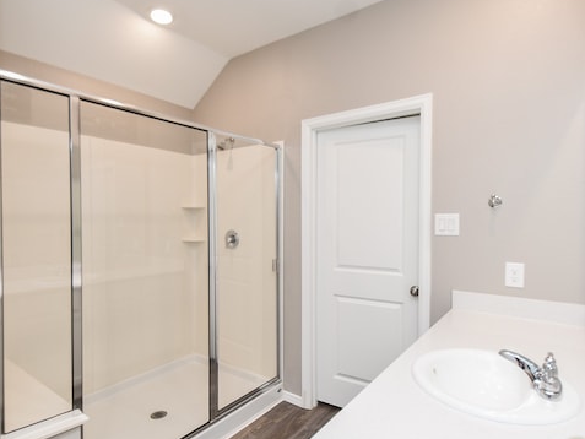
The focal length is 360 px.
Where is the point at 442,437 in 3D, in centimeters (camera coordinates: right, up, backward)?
(34, -50, -84)

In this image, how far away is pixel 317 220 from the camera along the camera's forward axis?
2577mm

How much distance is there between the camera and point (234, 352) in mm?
2778

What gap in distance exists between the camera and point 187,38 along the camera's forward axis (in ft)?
8.65

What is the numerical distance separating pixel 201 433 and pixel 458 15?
8.95ft

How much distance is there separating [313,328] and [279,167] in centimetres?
119

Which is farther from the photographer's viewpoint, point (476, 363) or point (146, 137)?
point (146, 137)

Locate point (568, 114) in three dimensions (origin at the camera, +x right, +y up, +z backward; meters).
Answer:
(1.25, 0.48, -1.73)

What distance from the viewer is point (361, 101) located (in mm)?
2331

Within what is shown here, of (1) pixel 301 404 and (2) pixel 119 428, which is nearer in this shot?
(2) pixel 119 428

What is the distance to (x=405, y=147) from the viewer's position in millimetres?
2277

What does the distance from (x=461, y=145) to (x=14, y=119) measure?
7.94 feet

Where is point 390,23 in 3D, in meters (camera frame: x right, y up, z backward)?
(0.58, 1.17, -2.22)

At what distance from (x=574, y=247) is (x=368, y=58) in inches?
59.4

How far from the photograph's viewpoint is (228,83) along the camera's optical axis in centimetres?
296

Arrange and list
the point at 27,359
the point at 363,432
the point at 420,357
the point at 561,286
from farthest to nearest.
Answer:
the point at 27,359, the point at 561,286, the point at 420,357, the point at 363,432

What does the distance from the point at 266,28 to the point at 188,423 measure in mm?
2639

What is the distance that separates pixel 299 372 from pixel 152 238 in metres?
1.52

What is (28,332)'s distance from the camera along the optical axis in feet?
6.93

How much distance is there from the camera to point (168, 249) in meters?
2.89

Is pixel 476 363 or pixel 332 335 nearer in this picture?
pixel 476 363

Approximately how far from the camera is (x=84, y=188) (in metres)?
2.42

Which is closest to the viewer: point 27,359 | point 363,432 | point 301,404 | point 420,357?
point 363,432
